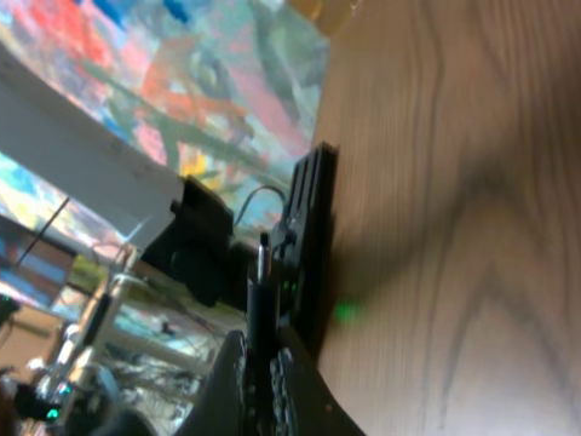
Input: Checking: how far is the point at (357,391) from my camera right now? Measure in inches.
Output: about 11.6 inches
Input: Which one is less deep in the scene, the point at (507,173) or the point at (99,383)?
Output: the point at (507,173)
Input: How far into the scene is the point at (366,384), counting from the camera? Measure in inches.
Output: about 11.5 inches
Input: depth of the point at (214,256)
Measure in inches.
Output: about 12.5 inches
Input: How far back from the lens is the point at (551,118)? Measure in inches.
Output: about 10.7 inches
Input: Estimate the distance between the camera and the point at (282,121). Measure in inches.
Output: about 37.9 inches
